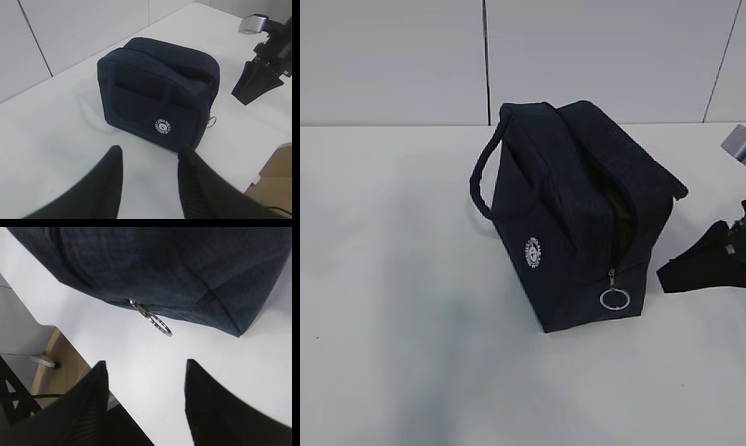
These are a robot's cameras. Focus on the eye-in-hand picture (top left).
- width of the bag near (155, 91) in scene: 215mm.
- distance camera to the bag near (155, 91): 375mm.
